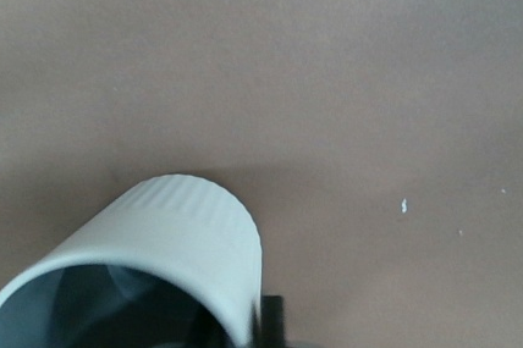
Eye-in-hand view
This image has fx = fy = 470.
On which side, left or right, of the fingers is the cup located at (165, 257)? Reply in plain English. Looks like left.
Tell me whether the hand should shift up or down, as the wrist camera sees it, to point at the cup located at (165, 257). Reply in plain English. Nudge it up.
